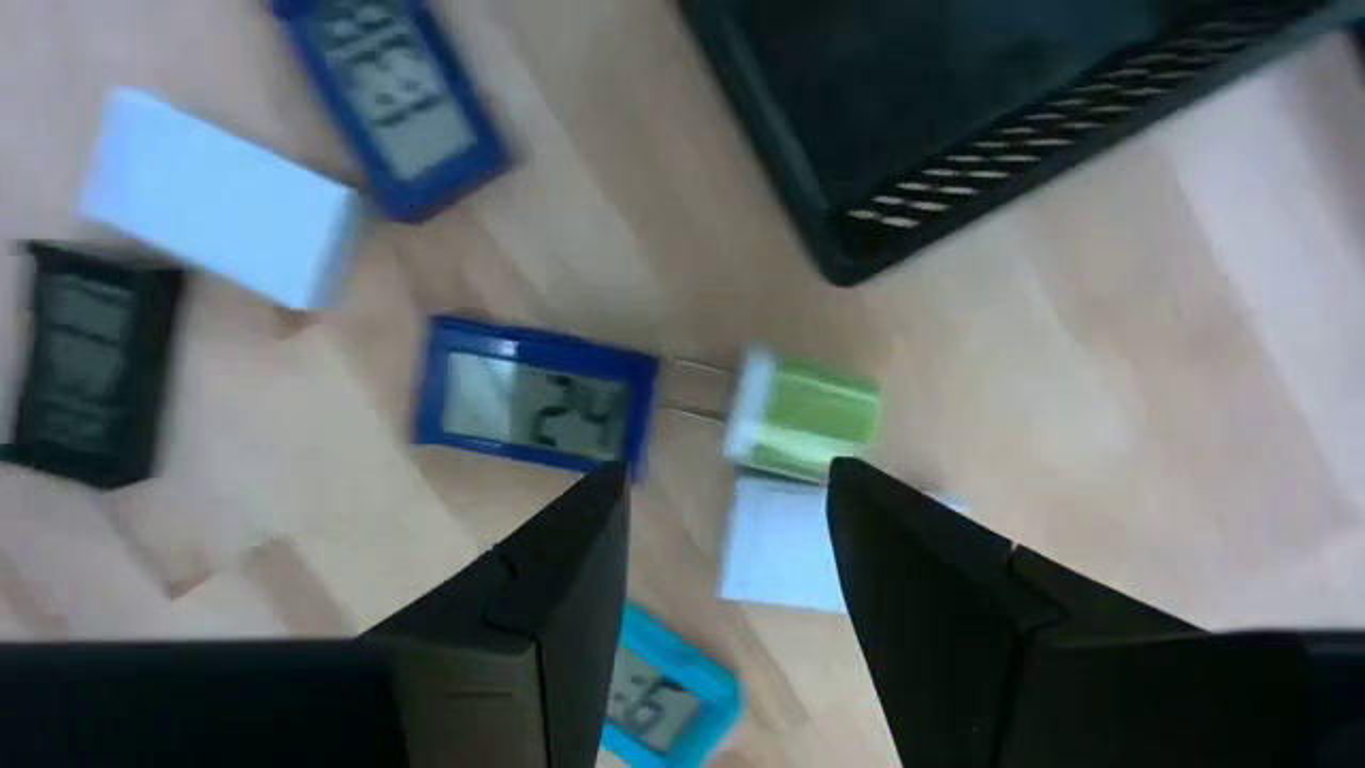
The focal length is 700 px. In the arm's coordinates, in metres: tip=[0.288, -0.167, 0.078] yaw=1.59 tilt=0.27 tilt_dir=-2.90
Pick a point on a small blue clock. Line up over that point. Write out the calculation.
Small blue clock: at (534, 400)
Spot straight below the gripper: (738, 431)
Gap right in the picture: about -0.055 m
Gap up in the picture: about 0.006 m
Picture right, in the arm's axes = (cos(yaw), sin(yaw)) = (cos(1.59), sin(1.59)) = (-0.019, 1.000)
Picture up, in the arm's axes = (-sin(yaw), cos(yaw)) = (-1.000, -0.019)
Move = gap right * picture right + gap up * picture up = -0.055 * (-0.019, 1.000) + 0.006 * (-1.000, -0.019) = (-0.005, -0.055) m
New position = tip + move = (0.288, -0.167) + (-0.005, -0.055) = (0.283, -0.222) m
Distance to move = sqrt((-0.005)^2 + (-0.055)^2) = 0.055 m
Lined up to begin with (within 0.02 m)? 0.055 >= 0.02, so no
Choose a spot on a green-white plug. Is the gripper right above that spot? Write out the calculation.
Green-white plug: at (800, 414)
Spot straight below the gripper: (738, 431)
Gap right in the picture: about 0.016 m
Gap up in the picture: about 0.005 m
Picture right, in the arm's axes = (cos(yaw), sin(yaw)) = (cos(1.59), sin(1.59)) = (-0.019, 1.000)
Picture up, in the arm's axes = (-sin(yaw), cos(yaw)) = (-1.000, -0.019)
Move = gap right * picture right + gap up * picture up = 0.016 * (-0.019, 1.000) + 0.005 * (-1.000, -0.019) = (-0.005, 0.016) m
New position = tip + move = (0.288, -0.167) + (-0.005, 0.016) = (0.283, -0.151) m
Distance to move = sqrt((-0.005)^2 + 0.016^2) = 0.017 m
Lined up (within 0.02 m)? 0.017 < 0.02, so yes
